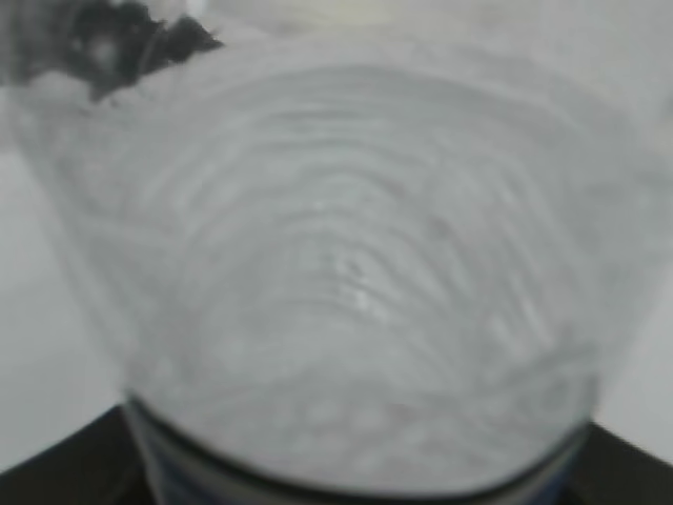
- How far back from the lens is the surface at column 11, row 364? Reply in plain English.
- Somewhere near 27.4 cm.
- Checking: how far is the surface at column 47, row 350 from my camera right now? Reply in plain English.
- Around 28.0 cm.
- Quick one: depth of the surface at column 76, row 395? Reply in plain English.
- Roughly 25.7 cm.
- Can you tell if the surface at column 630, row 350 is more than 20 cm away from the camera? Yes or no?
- Yes.
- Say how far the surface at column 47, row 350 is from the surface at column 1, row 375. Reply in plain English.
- 2.3 cm or so.
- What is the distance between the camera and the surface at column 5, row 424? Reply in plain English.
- Maybe 24.4 cm.
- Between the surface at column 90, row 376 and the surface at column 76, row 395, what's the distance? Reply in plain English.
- They're about 1.2 cm apart.
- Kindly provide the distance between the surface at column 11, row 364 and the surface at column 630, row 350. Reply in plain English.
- Best guess: 32.4 cm.
